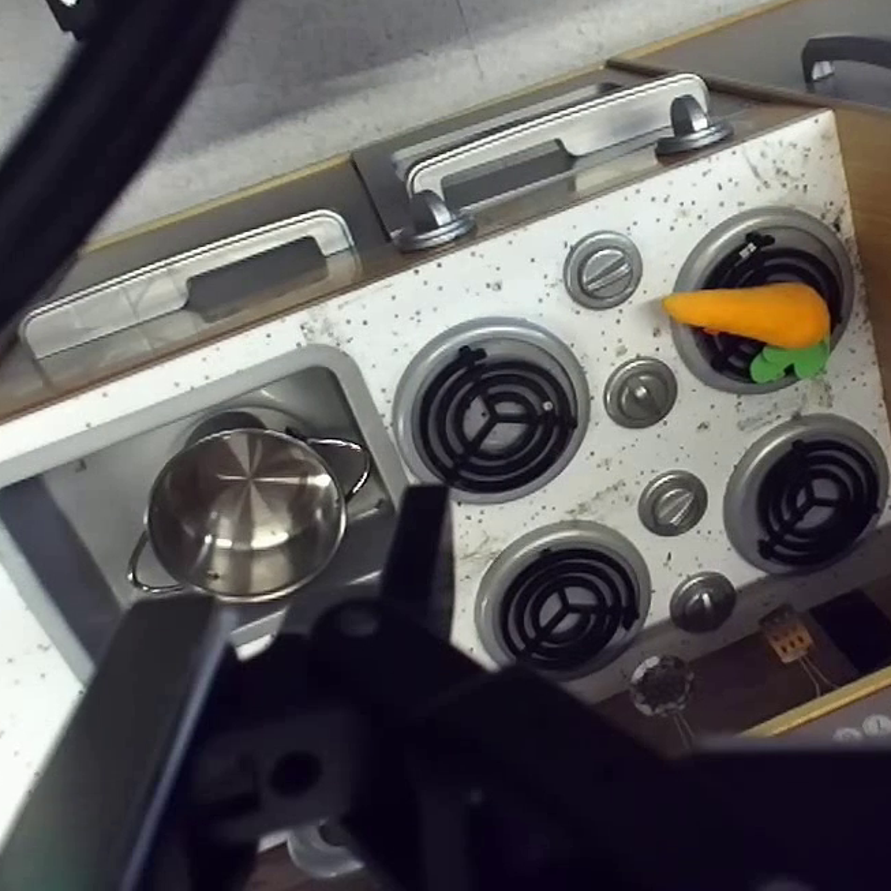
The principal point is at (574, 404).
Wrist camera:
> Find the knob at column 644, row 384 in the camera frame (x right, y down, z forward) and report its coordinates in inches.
2.1, -0.5, 27.5
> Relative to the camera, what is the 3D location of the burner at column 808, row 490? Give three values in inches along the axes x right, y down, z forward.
7.0, 2.6, 29.0
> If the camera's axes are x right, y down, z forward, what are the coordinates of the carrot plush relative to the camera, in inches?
5.4, -2.3, 25.6
